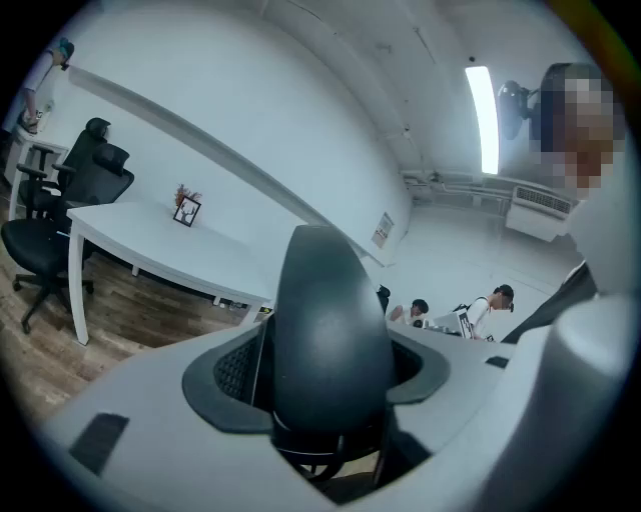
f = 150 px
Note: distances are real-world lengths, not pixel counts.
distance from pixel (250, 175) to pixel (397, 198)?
The vector from pixel (250, 175) to pixel (397, 198) has a length of 223 centimeters.

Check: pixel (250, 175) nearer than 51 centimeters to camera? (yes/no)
No

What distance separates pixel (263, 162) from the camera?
Pixel (263, 162) lies at roughly 116 centimeters from the camera.

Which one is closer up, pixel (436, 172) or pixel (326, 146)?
Comparing pixel (436, 172) with pixel (326, 146), the nearer to the camera is pixel (326, 146).

